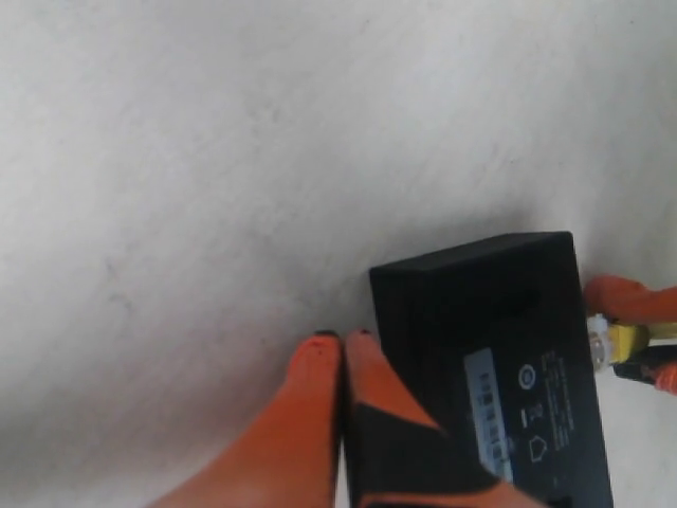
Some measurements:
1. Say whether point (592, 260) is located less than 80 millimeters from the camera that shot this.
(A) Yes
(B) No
B
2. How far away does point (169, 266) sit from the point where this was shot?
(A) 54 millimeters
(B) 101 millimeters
B
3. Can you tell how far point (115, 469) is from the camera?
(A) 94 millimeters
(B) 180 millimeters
A
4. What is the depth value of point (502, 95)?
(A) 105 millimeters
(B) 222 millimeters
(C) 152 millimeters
C
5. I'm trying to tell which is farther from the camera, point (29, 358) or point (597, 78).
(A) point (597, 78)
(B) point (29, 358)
A
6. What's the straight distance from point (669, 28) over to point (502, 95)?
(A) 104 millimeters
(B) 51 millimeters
A
